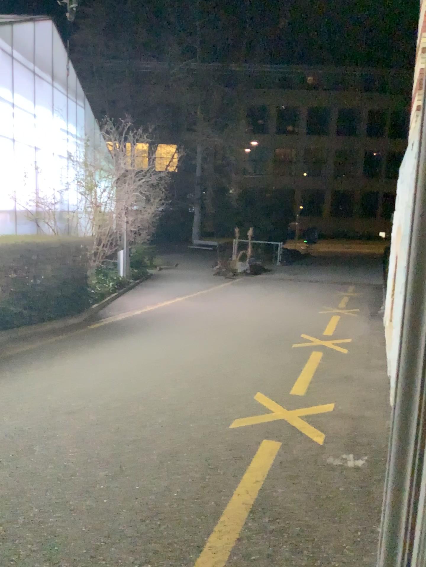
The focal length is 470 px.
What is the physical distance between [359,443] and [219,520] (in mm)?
1525

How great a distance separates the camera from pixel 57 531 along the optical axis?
8.67 ft

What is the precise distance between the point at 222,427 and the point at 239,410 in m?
0.41

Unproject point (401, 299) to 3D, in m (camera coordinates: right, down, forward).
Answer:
(0.36, 0.04, 0.90)

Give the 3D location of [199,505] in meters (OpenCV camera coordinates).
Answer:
(-0.08, 1.42, 2.93)

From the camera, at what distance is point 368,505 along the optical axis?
2.96 m

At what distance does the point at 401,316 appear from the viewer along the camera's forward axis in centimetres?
91

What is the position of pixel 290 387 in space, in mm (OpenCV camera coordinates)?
(833, 1172, 4988)

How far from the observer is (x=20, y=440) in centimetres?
371

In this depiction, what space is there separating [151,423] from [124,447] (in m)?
0.49

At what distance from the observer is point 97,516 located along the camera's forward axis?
279 centimetres

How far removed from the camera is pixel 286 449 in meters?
3.66

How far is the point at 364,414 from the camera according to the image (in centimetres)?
435

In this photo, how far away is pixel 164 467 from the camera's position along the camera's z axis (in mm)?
3369

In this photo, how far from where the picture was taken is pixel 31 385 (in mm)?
4949
